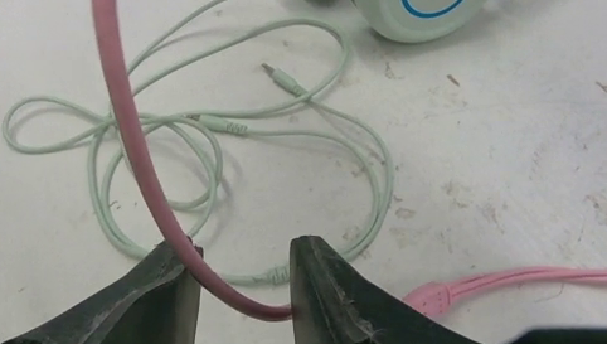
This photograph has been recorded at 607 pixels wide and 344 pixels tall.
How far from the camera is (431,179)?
13.02 inches

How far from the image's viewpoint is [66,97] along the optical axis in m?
0.401

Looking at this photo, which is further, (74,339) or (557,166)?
(557,166)

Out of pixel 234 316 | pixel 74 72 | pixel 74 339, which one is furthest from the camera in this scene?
pixel 74 72

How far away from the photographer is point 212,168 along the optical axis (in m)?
0.344

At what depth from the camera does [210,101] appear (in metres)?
0.386

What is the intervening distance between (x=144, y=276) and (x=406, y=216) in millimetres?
229

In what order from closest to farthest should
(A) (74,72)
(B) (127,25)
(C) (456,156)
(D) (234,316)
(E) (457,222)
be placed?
(D) (234,316) < (E) (457,222) < (C) (456,156) < (A) (74,72) < (B) (127,25)

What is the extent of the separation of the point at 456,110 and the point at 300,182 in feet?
0.370

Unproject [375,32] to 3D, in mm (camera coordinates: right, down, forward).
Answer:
(53, -104, 415)

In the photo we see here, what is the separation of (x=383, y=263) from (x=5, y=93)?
0.318m

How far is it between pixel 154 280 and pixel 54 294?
0.236m

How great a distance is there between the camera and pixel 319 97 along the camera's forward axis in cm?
37.9

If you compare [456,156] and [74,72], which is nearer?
[456,156]

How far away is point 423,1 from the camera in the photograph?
366 mm

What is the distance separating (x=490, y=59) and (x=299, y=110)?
136 millimetres

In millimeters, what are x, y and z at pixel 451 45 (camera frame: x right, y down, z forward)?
(104, -89, 399)

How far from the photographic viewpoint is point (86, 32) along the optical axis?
17.64 inches

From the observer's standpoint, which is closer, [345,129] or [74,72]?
[345,129]

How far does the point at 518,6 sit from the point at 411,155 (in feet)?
0.532

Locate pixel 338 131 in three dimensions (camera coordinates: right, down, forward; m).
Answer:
(0.022, -0.026, 0.359)

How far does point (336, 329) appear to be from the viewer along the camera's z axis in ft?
0.277

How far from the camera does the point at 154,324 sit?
91mm
